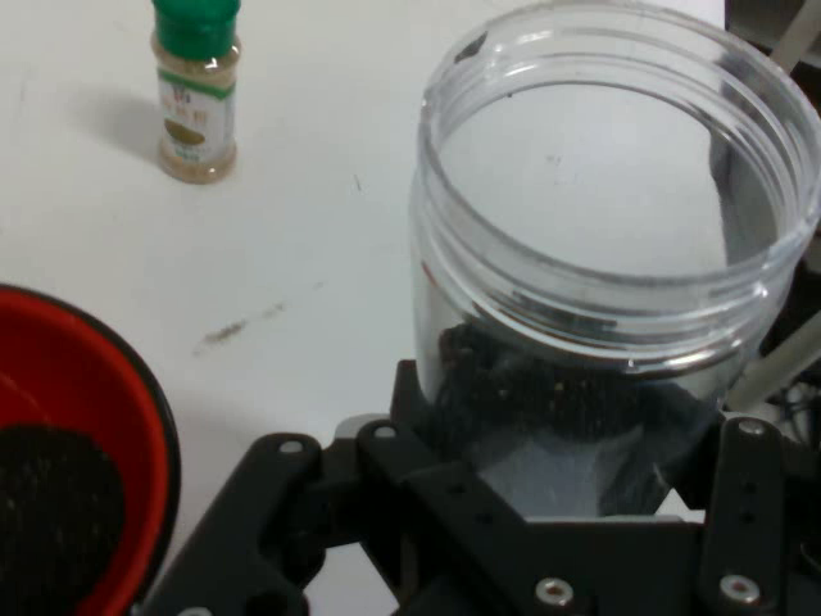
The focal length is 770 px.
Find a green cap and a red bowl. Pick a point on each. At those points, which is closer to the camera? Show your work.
Green cap: at (195, 28), depth: about 32.0 cm
Red bowl: at (72, 375), depth: about 28.6 cm
Compare the depths: 28.6 < 32.0
Closer: red bowl
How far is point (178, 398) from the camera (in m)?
0.333
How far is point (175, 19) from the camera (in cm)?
31.6
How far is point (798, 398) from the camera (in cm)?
111.6
